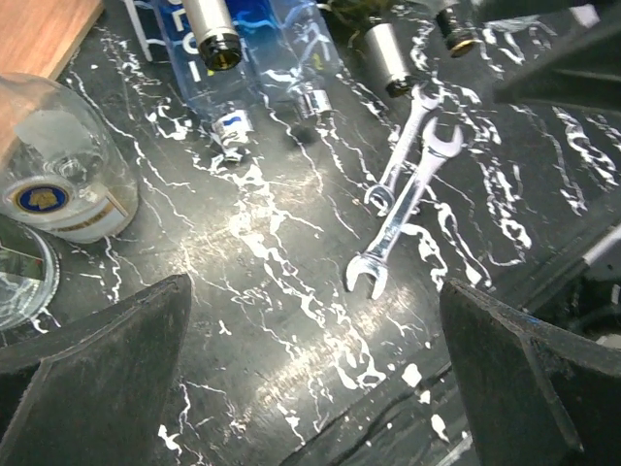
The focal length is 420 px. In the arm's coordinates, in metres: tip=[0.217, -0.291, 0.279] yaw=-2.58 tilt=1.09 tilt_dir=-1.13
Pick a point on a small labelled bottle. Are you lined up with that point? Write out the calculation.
Small labelled bottle: pixel (32, 159)
Going straight down, the gripper lands at: (253, 308)
Gap right in the image ≈ -0.137 m
Gap up in the image ≈ 0.073 m
Image right, in the arm's axes = (cos(yaw), sin(yaw)) = (cos(-2.58), sin(-2.58)) = (-0.846, -0.533)
Image up, in the arm's axes = (-sin(yaw), cos(yaw)) = (0.533, -0.846)
Move = gap right × image right + gap up × image up = -0.137 × (-0.846, -0.533) + 0.073 × (0.533, -0.846) = (0.155, 0.011) m
New position = tip + move = (0.217, -0.291) + (0.155, 0.011) = (0.372, -0.280) m
Length of the move = √(0.155² + 0.011²) = 0.155 m
Lined up (within 0.02 m)? 0.155 ≥ 0.02, so no
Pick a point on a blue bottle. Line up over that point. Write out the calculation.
Blue bottle: pixel (217, 91)
Going straight down, the gripper lands at: (253, 308)
Gap right in the image ≈ -0.043 m
Gap up in the image ≈ 0.177 m
Image right, in the arm's axes = (cos(yaw), sin(yaw)) = (cos(-2.58), sin(-2.58)) = (-0.846, -0.533)
Image up, in the arm's axes = (-sin(yaw), cos(yaw)) = (0.533, -0.846)
Move = gap right × image right + gap up × image up = -0.043 × (-0.846, -0.533) + 0.177 × (0.533, -0.846) = (0.131, -0.127) m
New position = tip + move = (0.217, -0.291) + (0.131, -0.127) = (0.348, -0.418) m
Length of the move = √(0.131² + (-0.127)²) = 0.182 m
Lined up before moving (within 0.02 m)? 0.182 ≥ 0.02, so no
